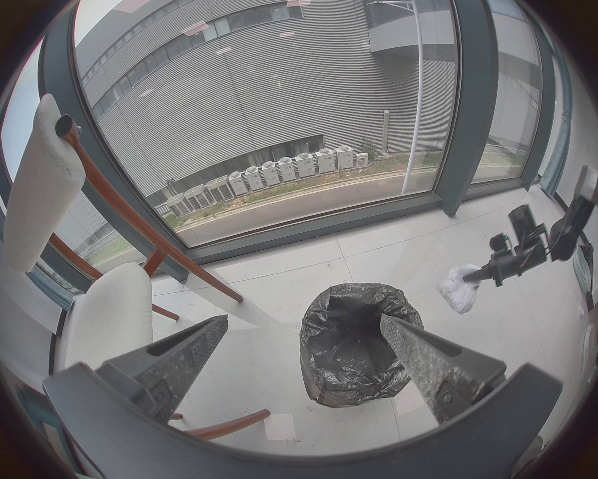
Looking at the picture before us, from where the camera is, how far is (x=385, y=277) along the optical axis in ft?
1.84

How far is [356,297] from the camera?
305 millimetres

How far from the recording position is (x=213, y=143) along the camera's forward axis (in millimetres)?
454

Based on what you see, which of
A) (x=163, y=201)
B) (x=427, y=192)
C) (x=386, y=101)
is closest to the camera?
(x=386, y=101)

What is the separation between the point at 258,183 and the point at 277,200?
0.11 m

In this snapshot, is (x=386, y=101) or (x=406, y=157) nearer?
(x=386, y=101)

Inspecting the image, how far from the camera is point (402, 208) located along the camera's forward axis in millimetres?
702

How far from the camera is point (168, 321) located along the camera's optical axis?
58.2cm

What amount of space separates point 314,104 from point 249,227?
1.873 feet

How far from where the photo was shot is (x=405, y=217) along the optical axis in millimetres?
724

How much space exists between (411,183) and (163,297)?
1404 millimetres

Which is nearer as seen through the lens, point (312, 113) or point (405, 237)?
point (312, 113)

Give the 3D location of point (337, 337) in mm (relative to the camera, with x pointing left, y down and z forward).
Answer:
(-86, 210, 313)

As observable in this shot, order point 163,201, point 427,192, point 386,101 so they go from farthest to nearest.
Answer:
point 427,192, point 163,201, point 386,101

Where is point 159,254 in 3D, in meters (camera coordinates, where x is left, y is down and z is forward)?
(0.316, 0.034, 0.299)

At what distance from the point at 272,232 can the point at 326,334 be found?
530mm

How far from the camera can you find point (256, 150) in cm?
50.2

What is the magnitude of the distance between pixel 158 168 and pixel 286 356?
80.8cm

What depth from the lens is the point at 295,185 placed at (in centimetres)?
62.5

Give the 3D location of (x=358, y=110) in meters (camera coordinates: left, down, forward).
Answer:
(-0.205, -0.437, 0.438)

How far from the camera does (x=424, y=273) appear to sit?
1.740 ft

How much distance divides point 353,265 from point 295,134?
1.729 ft

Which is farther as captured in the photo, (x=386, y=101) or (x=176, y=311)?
(x=176, y=311)
